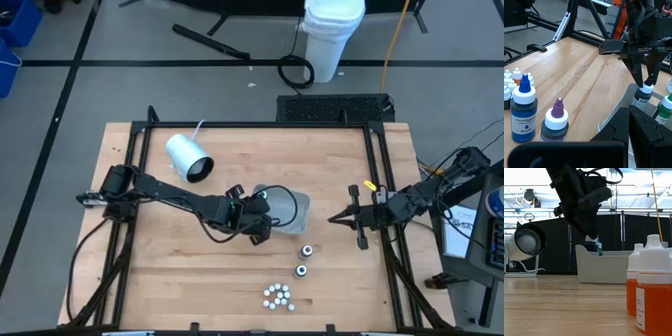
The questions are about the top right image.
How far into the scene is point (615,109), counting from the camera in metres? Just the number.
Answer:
0.299
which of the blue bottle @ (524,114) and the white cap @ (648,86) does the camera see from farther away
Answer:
white cap
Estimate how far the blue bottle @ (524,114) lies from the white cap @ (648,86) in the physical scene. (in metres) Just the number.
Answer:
0.223
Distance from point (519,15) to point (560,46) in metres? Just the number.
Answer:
0.325
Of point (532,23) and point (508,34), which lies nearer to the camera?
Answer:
point (532,23)
